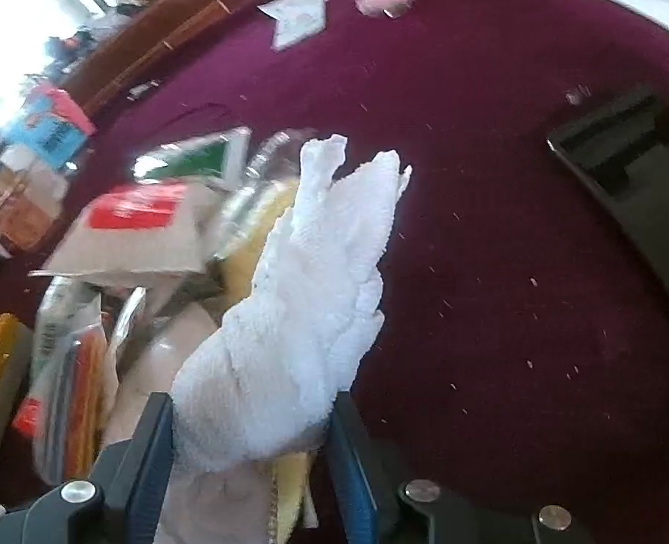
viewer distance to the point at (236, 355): 120 mm
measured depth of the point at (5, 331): 302 mm
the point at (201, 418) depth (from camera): 116 mm
